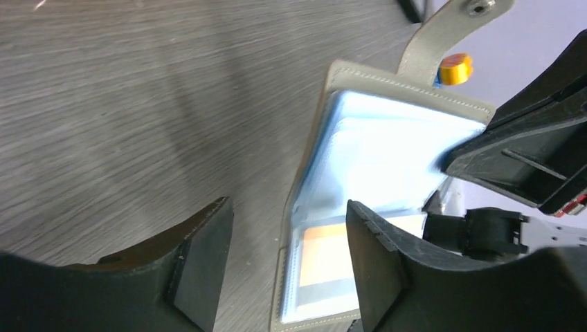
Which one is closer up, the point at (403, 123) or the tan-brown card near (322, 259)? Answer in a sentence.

For the point at (403, 123) versus the tan-brown card near (322, 259), closer to the camera is the point at (403, 123).

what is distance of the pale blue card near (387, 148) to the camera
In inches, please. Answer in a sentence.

Along the camera's viewing axis, the pale blue card near (387, 148) is 5.9 inches out.

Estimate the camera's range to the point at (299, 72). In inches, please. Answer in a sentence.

The depth of the point at (299, 72) is 11.2 inches.

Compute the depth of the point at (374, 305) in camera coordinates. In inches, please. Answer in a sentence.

From the lens, the point at (374, 305) is about 3.9 inches away.

